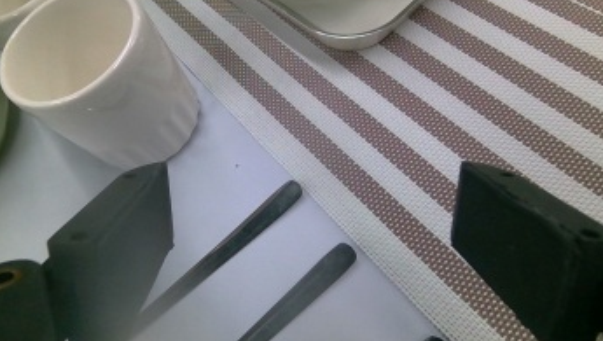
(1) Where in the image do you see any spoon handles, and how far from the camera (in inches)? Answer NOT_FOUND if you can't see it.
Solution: [247, 242], 6.7 inches
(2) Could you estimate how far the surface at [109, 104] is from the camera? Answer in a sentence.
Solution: In this image, the depth of the surface at [109, 104] is roughly 5.6 inches.
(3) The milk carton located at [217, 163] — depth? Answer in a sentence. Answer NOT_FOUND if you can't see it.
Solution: NOT_FOUND
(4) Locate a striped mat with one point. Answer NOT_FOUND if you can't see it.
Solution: [469, 98]
